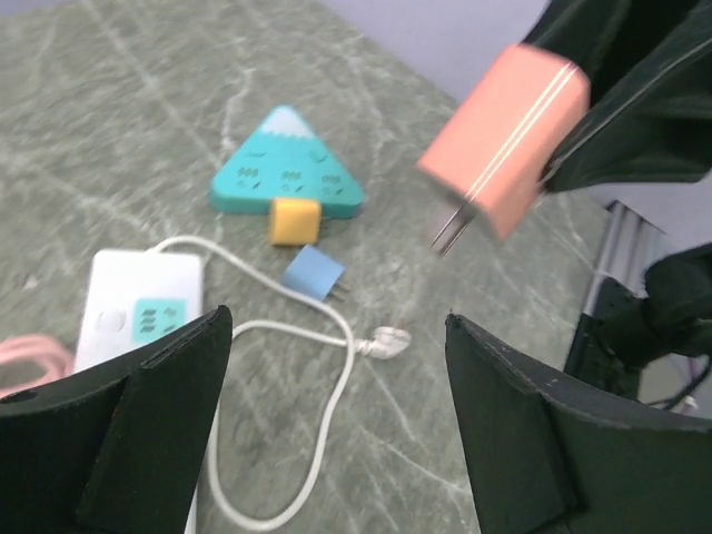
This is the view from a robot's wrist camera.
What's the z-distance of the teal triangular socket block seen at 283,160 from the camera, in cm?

43.1cm.

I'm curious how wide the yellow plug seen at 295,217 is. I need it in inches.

1.8in.

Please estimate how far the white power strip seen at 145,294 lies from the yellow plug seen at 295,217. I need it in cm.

14.4cm.

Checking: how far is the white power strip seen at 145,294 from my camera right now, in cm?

32.0cm.

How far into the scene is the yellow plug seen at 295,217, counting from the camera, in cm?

39.9cm.

